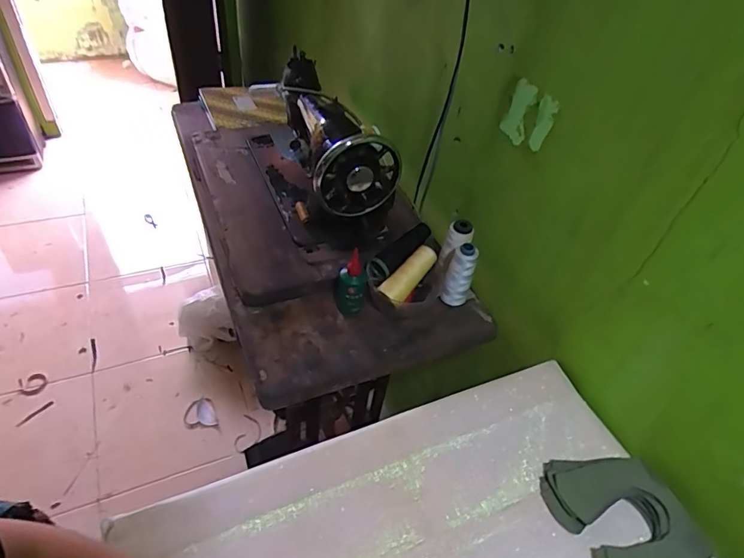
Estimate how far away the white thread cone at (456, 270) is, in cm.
76.2
